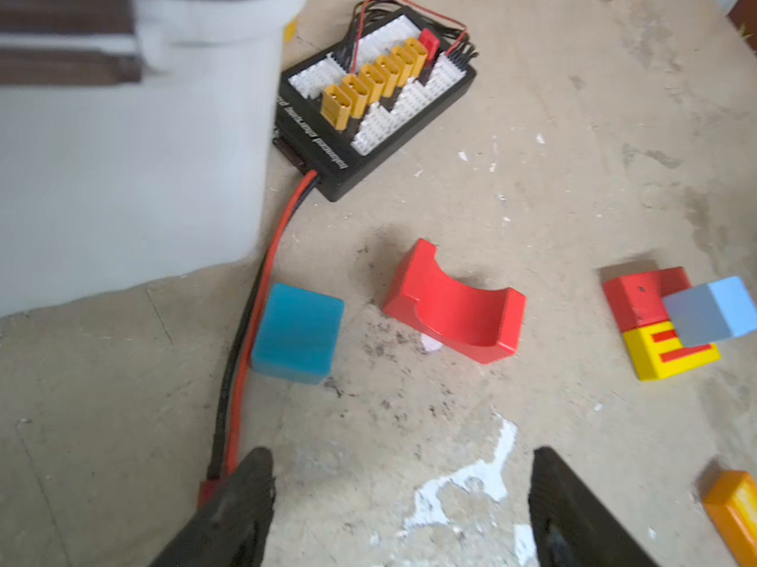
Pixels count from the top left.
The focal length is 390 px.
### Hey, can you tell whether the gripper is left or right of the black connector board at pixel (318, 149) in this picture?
right

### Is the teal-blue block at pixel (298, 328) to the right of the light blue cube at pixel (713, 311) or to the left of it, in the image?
left

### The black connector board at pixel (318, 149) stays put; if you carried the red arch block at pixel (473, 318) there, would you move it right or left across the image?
left

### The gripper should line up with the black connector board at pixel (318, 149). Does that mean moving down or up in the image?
up

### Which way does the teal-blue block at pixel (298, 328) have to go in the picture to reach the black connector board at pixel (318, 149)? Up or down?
up

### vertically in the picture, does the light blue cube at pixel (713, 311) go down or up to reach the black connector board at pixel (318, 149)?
up

